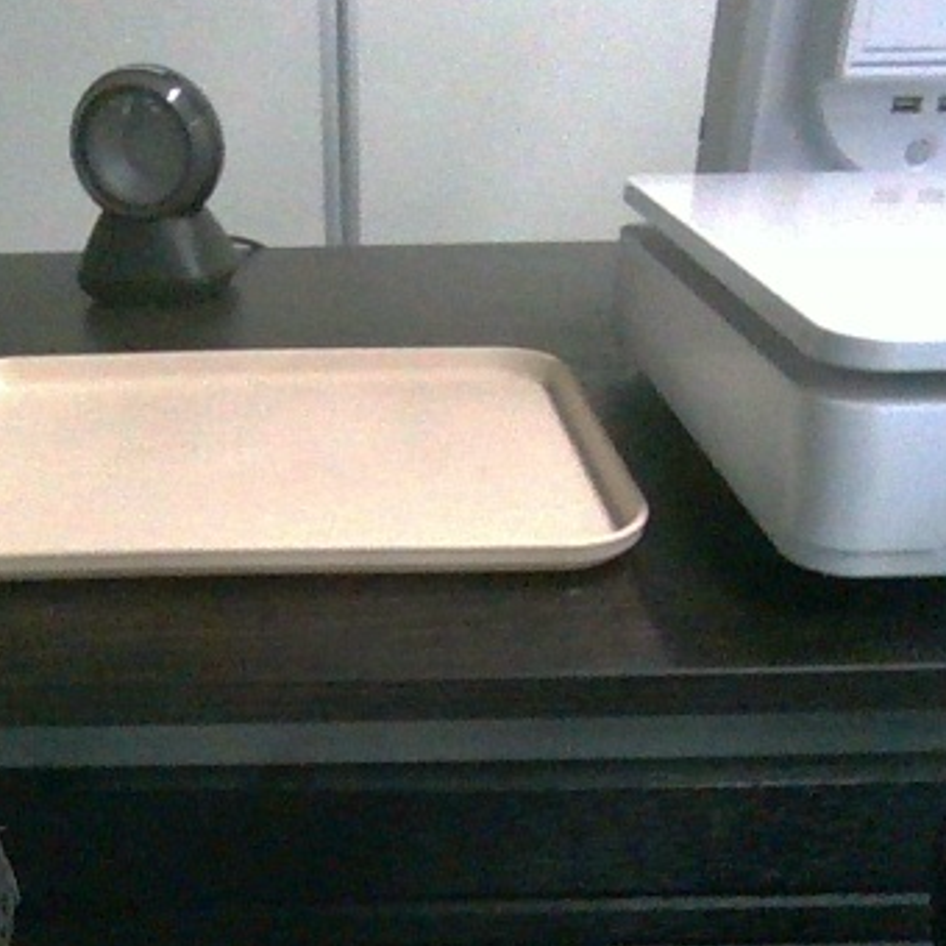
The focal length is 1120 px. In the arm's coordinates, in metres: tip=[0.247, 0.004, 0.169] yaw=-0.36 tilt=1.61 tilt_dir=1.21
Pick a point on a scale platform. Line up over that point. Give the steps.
Scale platform: pixel (933, 374)
Spot straight below the gripper: below the image
Error right in the image ≈ 0.153 m
Error up in the image ≈ 0.233 m
Image right, in the arm's axes = (cos(yaw), sin(yaw)) = (cos(-0.36), sin(-0.36)) = (0.936, -0.352)
Image up, in the arm's axes = (-sin(yaw), cos(yaw)) = (0.352, 0.936)
Move = error right · image right + error up · image up = 0.153 · (0.936, -0.352) + 0.233 · (0.352, 0.936) = (0.225, 0.164) m
Target = tip + move = (0.247, 0.004) + (0.225, 0.164) = (0.472, 0.168) m
Length of the move = √(0.225² + 0.164²) = 0.278 m
Lined up before moving (within 0.02 m)? 0.278 ≥ 0.02, so no
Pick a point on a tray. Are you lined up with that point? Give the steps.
Tray: pixel (296, 457)
Spot straight below the gripper: below the image
Error right in the image ≈ -0.035 m
Error up in the image ≈ 0.369 m
Image right, in the arm's axes = (cos(yaw), sin(yaw)) = (cos(-0.36), sin(-0.36)) = (0.936, -0.352)
Image up, in the arm's axes = (-sin(yaw), cos(yaw)) = (0.352, 0.936)
Move = error right · image right + error up · image up = -0.035 · (0.936, -0.352) + 0.369 · (0.352, 0.936) = (0.097, 0.358) m
Target = tip + move = (0.247, 0.004) + (0.097, 0.358) = (0.344, 0.362) m
Length of the move = √(0.097² + 0.358²) = 0.371 m
Lined up (within 0.02 m)? 0.371 ≥ 0.02, so no
